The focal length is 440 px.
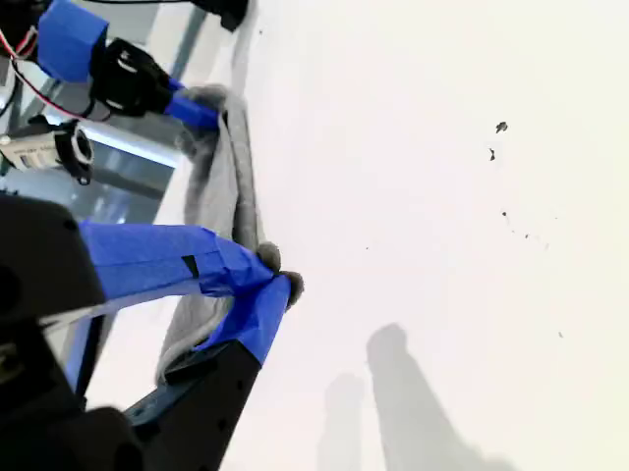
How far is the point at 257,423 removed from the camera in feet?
0.729

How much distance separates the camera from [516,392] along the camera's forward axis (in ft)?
0.349

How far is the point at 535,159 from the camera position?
4.68 inches

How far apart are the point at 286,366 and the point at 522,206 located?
0.442ft

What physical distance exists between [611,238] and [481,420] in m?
0.054

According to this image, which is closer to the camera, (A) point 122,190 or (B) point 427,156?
(B) point 427,156

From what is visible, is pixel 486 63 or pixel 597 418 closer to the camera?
pixel 597 418

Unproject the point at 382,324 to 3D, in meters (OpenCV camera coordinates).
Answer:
(0.023, 0.031, 0.156)

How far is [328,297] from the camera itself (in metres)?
0.192

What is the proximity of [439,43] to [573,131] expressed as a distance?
0.078m

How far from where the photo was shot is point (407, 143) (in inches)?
6.73

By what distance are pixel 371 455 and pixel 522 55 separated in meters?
0.132

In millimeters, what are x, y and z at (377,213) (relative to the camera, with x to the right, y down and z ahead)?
(24, -9, 176)

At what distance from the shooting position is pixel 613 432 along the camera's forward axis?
0.284 ft

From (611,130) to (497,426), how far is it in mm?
75

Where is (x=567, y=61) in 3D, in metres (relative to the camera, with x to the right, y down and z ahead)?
(0.066, -0.046, 0.118)

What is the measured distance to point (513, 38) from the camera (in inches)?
5.39

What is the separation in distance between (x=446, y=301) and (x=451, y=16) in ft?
0.356

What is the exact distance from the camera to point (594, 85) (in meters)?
0.109

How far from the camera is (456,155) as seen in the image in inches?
5.73

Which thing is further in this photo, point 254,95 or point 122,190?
point 122,190

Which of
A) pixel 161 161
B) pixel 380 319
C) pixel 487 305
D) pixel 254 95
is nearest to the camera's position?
pixel 487 305

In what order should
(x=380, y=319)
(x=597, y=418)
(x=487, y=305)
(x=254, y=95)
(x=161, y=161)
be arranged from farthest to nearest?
(x=161, y=161)
(x=254, y=95)
(x=380, y=319)
(x=487, y=305)
(x=597, y=418)
